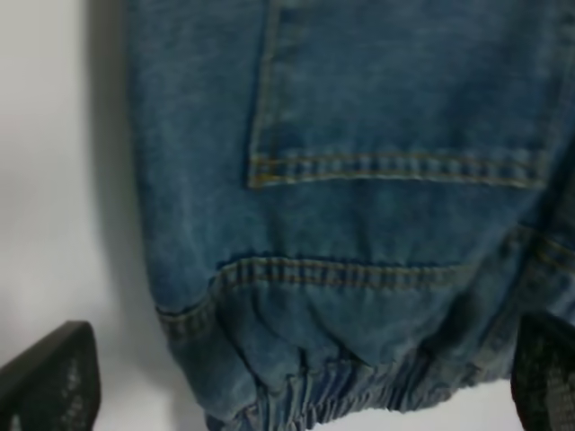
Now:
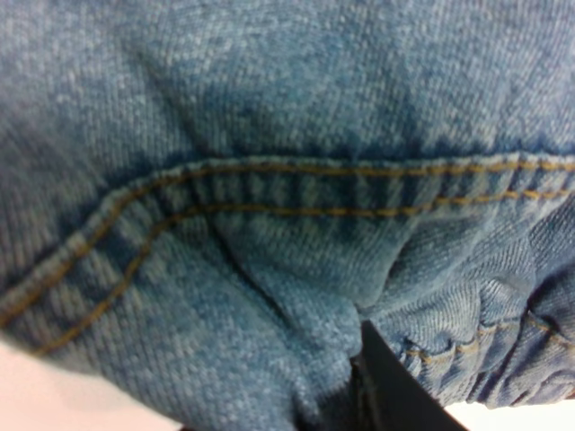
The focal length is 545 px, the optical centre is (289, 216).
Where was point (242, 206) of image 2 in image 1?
[300, 281]
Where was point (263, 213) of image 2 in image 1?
[310, 284]
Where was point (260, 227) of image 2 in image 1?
[308, 291]
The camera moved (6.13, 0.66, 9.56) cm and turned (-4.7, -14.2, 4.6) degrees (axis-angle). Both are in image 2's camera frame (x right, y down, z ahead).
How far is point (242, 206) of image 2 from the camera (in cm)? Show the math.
Same point in image 1: (300, 281)
Lens distortion: small
Corrected for the turn = (300, 281) rotated by (4.7, 14.2, -4.6) degrees = (442, 231)
Shift in x = 442 - 242 = 200 px
Pixels from centre = 442 - 289 = 153 px
Depth = (focal length · move right - pixels from centre · move ahead) / shift = (545 · 6.13 - 153 · 9.56) / 200 = (3340.85 - 1462.68) / 200 = 1878.17 / 200 = 9.4 cm
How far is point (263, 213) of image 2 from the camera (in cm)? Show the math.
Same point in image 1: (310, 284)
Lens distortion: small
Corrected for the turn = (310, 284) rotated by (4.7, 14.2, -4.6) degrees = (453, 233)
Shift in x = 453 - 263 = 190 px
Pixels from centre = 453 - 289 = 164 px
Depth = (focal length · move right - pixels from centre · move ahead) / shift = (545 · 6.13 - 164 · 9.56) / 190 = (3340.85 - 1567.84) / 190 = 1773.01 / 190 = 9.3 cm
